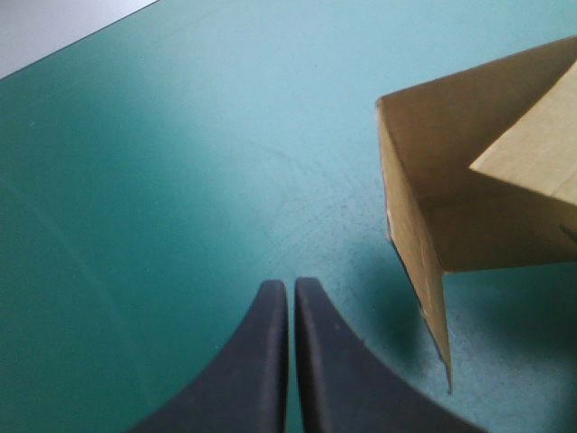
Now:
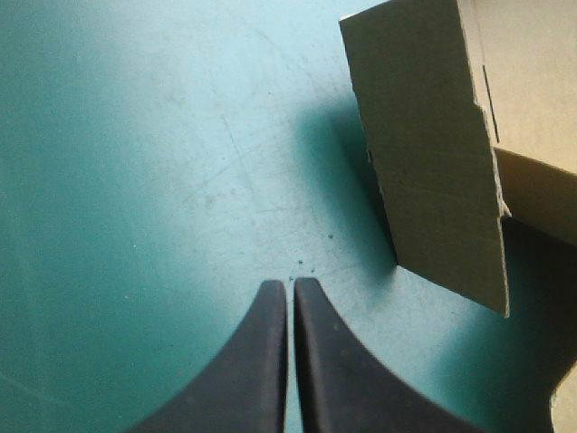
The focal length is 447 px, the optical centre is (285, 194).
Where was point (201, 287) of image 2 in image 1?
hidden
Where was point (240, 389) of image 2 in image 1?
on the gripper
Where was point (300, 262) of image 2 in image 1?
hidden
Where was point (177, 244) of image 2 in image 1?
hidden
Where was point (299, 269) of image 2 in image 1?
hidden
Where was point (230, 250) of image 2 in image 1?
hidden
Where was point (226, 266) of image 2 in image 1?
hidden
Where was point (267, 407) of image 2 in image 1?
on the gripper
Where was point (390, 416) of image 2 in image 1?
on the gripper
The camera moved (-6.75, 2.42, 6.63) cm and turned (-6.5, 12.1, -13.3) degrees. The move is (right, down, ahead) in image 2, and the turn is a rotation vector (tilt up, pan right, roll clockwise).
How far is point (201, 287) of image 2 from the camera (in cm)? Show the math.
Match in image 1: hidden, so can't triangulate
Depth by eye ~ 29.6 cm
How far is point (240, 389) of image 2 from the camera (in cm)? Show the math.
Match in image 1: it moves with the camera, so can't triangulate
Depth by eye ~ 7.0 cm
